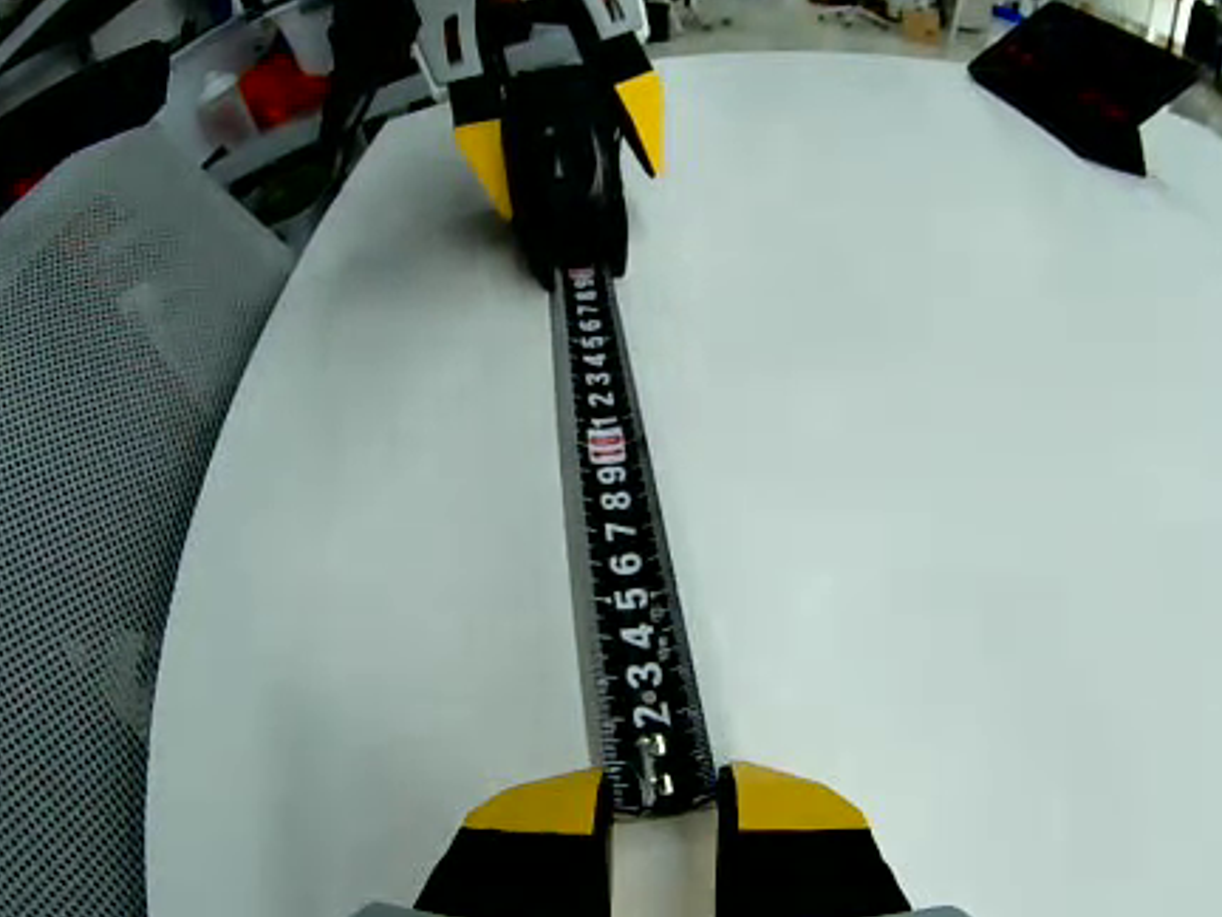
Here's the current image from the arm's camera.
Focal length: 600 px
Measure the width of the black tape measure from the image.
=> 1.0 inches
